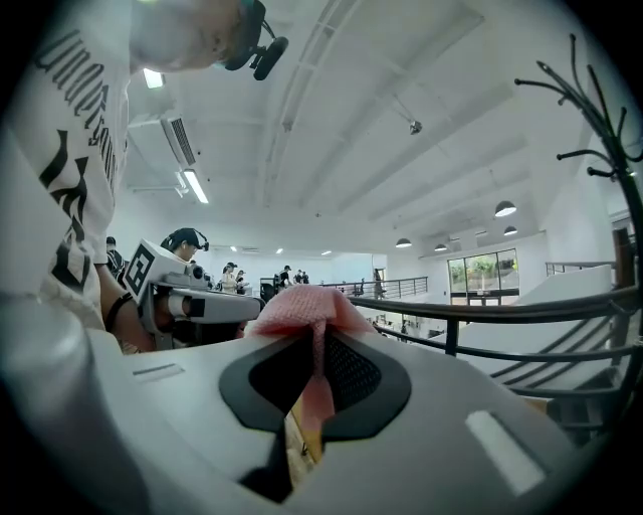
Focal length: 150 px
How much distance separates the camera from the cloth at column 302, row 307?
10.3 centimeters.
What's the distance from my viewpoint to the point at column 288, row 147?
245.4 centimeters.
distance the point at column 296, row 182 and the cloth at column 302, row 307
401.8 centimeters.
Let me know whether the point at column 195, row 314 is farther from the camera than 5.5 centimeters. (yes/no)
Yes.
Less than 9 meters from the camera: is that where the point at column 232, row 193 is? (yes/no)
Yes.
